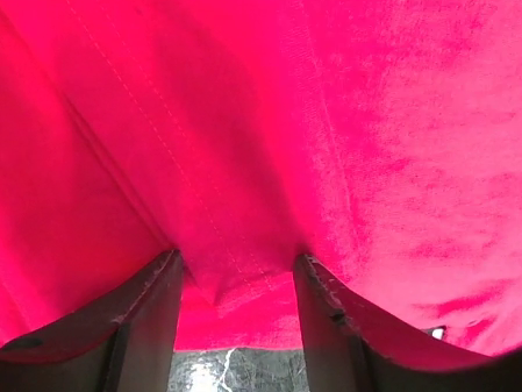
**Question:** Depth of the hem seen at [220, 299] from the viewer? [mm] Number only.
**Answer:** 153

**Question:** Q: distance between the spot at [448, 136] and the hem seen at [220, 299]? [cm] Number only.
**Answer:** 10.0

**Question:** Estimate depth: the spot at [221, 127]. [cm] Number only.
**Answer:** 13.2

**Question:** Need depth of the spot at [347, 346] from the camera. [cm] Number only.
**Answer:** 8.6

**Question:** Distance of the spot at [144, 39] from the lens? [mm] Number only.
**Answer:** 121

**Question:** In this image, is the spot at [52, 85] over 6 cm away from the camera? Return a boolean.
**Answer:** true

